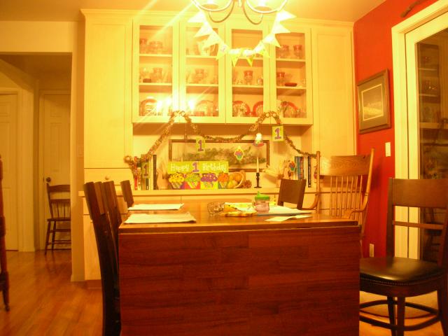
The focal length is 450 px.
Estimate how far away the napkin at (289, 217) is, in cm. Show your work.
Opposite edges: (266, 219), (310, 216)
Real span ≈ 20.2 cm
Apparent span = √((310 − 266)² + (219 − 216)²) = 44 px
Distance from the camera = focal length × real span ÷ apparent span = 450 × 20.2 ÷ 44 = 206.6 cm
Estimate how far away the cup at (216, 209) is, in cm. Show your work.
Opposite edges: (207, 206), (224, 206)
Real span ≈ 8.7 cm
Apparent span = 224 − 207 = 17 px
Distance from the camera = focal length × real span ÷ apparent span = 450 × 8.7 ÷ 17 = 230.3 cm
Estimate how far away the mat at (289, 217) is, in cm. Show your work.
Opposite edges: (266, 220), (310, 216)
Real span ≈ 20.2 cm
Apparent span = √((310 − 266)² + (220 − 216)²) = 44 px
Distance from the camera = focal length × real span ÷ apparent span = 450 × 20.2 ÷ 44 = 206.6 cm
